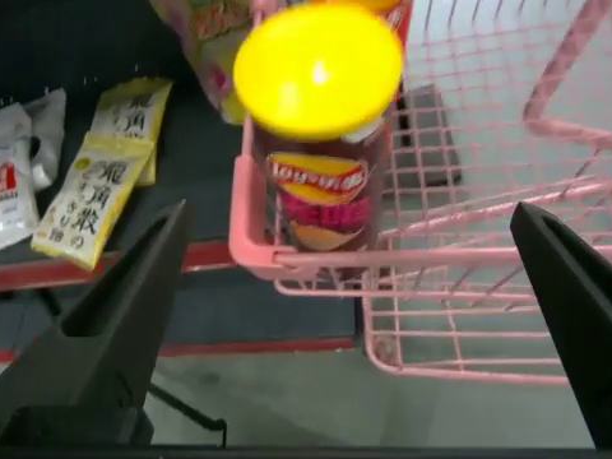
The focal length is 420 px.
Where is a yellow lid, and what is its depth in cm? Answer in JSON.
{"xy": [316, 64], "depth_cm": 15.9}
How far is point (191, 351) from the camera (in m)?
0.935
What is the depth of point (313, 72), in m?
0.159
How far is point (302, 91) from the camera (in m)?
0.157
